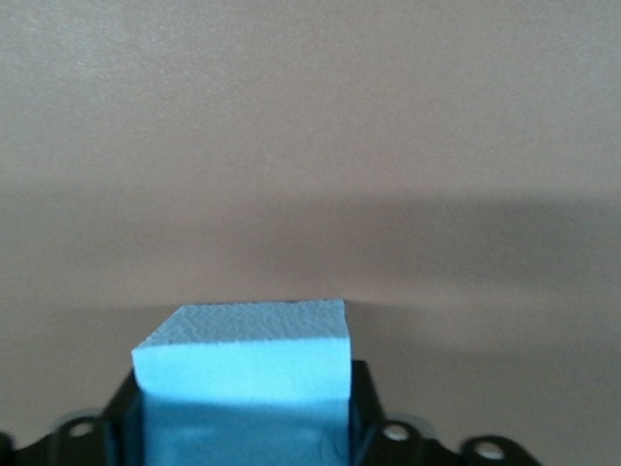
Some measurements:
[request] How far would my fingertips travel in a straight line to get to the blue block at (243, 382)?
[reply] Something like 0.032 metres.
